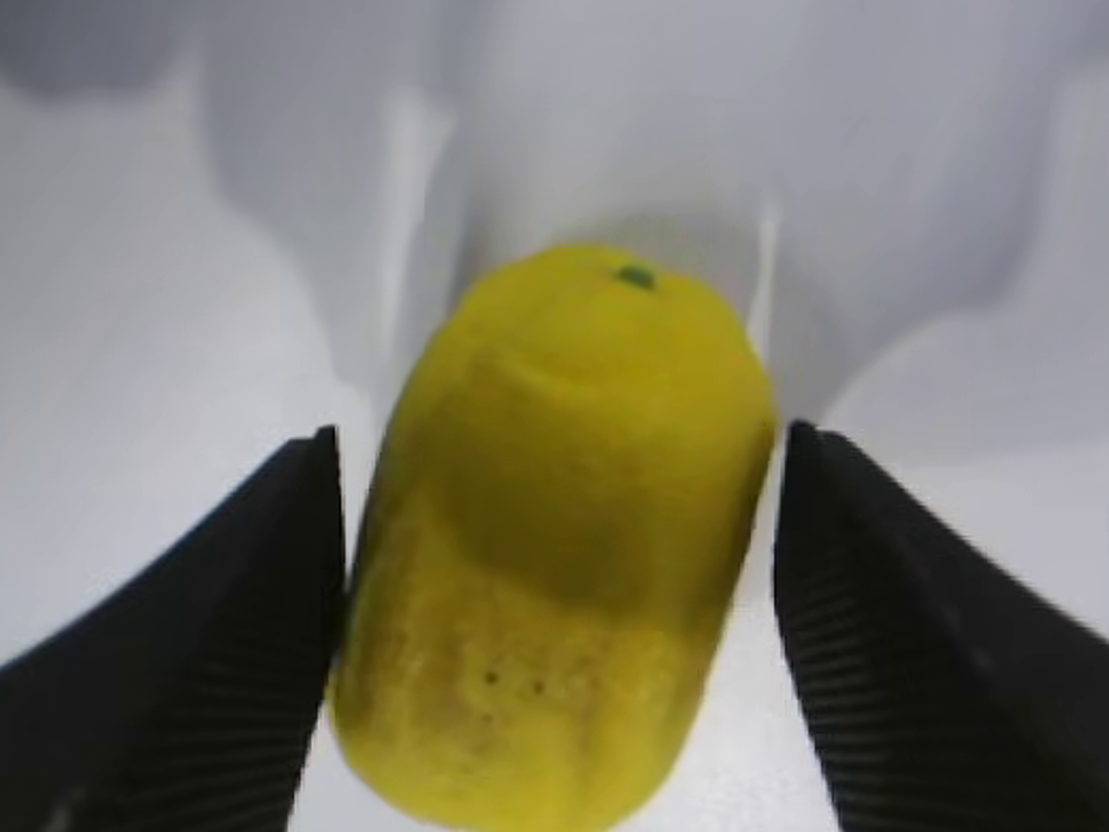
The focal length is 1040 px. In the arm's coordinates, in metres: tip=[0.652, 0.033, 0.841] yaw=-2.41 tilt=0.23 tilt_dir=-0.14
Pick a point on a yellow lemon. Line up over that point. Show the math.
Yellow lemon: at (551, 540)
Spot straight below the gripper: (555, 505)
Error right in the picture ≈ 0.001 m
Error up in the picture ≈ 0.004 m
Picture right, in the arm's axes = (cos(yaw), sin(yaw)) = (cos(-2.41), sin(-2.41)) = (-0.744, -0.668)
Picture up, in the arm's axes = (-sin(yaw), cos(yaw)) = (0.668, -0.744)
Move = error right × picture right + error up × picture up = 0.001 × (-0.744, -0.668) + 0.004 × (0.668, -0.744) = (0.002, -0.004) m
New position = tip + move = (0.652, 0.033) + (0.002, -0.004) = (0.654, 0.029) m
Length of the move = √(0.002² + (-0.004)²) = 0.004 m
Lined up already (within 0.02 m)? 0.004 < 0.02, so yes
